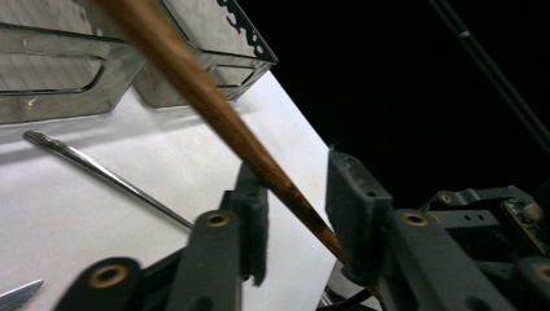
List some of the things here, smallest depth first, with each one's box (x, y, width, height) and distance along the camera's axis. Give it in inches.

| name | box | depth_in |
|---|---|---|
| clear plastic bin | [0, 0, 145, 124] | 5.7 |
| silver metal utensil | [23, 131, 170, 98] | 7.1 |
| clear plastic bin | [134, 0, 144, 108] | 14.5 |

